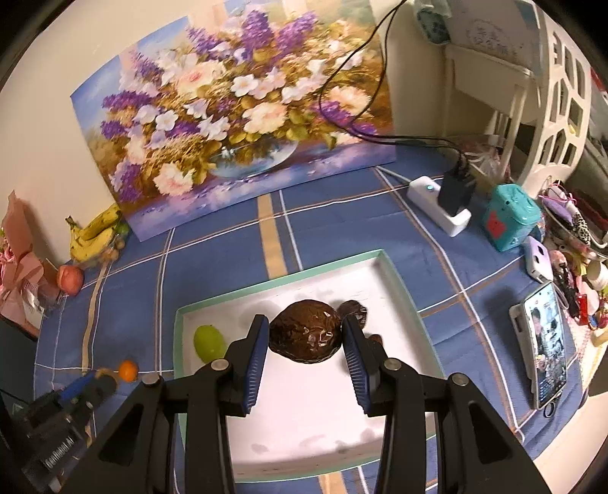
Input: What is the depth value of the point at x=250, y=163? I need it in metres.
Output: 0.390 metres
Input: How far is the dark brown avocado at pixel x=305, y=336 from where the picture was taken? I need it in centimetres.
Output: 10.7 centimetres
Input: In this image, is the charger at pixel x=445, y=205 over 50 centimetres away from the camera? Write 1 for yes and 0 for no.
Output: 0
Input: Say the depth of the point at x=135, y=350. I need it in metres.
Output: 0.287 metres
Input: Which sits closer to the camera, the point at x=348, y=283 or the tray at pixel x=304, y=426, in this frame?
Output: the tray at pixel x=304, y=426
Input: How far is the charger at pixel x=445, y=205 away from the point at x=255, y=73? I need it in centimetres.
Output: 36.9 centimetres
